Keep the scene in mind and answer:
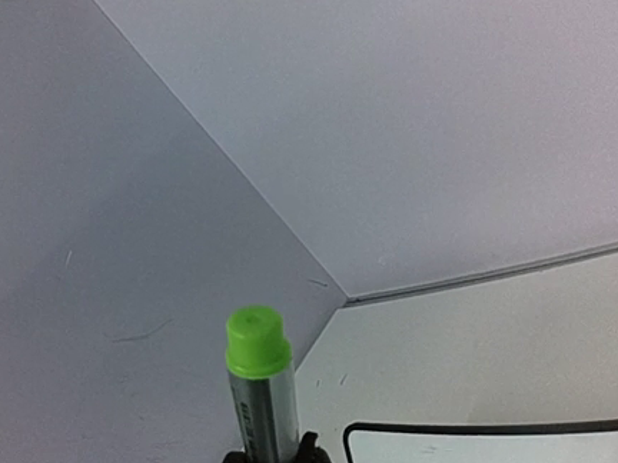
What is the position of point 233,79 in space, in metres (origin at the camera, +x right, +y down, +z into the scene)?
(-0.129, -0.266, 0.825)

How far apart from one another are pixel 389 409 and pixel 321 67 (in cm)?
50.9

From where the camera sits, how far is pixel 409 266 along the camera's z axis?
0.902m

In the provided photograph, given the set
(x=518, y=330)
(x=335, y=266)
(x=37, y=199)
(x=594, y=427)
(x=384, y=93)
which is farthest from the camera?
(x=335, y=266)

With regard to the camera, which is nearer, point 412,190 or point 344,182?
point 412,190

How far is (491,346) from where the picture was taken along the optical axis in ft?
2.066

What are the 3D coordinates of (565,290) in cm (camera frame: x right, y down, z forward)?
(35.0, 8.1, 60.9)

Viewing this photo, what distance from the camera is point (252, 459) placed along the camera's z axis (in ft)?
0.279

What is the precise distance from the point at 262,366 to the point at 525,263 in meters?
0.741

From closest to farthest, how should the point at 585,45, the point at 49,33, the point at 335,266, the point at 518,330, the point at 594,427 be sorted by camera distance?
the point at 594,427
the point at 585,45
the point at 518,330
the point at 49,33
the point at 335,266

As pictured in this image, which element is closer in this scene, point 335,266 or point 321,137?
point 321,137

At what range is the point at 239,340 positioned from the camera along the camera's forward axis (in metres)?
0.076

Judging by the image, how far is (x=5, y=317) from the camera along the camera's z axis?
0.658 m

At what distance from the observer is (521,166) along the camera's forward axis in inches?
25.03

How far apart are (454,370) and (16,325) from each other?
2.156 ft

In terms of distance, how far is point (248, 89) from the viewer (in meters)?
0.822

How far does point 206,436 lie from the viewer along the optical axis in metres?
0.815

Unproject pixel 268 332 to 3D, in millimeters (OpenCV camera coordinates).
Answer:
(-6, 16, 76)

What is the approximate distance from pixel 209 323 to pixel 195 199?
0.773ft

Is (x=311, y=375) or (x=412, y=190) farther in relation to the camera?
(x=311, y=375)

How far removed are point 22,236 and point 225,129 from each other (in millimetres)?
429

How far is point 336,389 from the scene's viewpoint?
79.6cm

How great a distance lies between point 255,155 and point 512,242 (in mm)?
497
